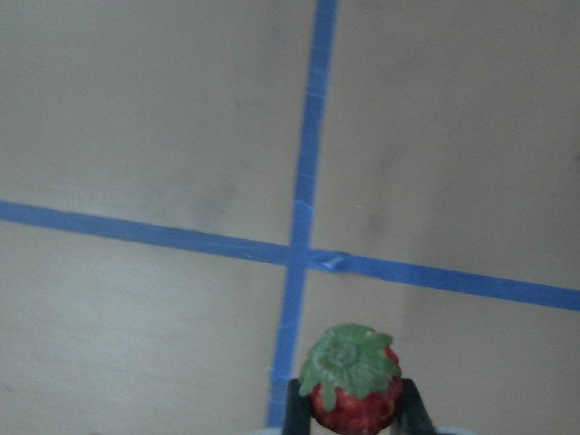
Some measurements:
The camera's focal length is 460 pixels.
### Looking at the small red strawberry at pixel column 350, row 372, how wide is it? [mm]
About 31 millimeters.

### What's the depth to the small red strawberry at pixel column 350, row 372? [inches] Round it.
About 5 inches.

